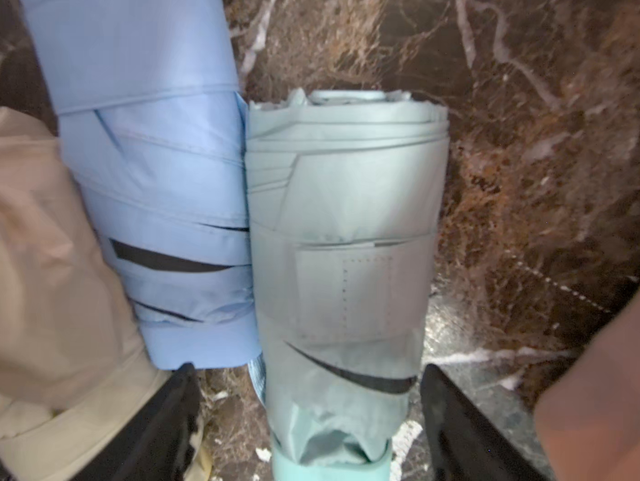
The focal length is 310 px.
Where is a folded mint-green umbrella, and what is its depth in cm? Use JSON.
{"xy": [343, 265], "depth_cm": 9.3}
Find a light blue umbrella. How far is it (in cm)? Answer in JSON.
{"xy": [155, 170], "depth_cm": 9.7}
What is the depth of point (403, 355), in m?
0.11
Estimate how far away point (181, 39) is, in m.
0.09
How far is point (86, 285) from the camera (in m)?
0.10
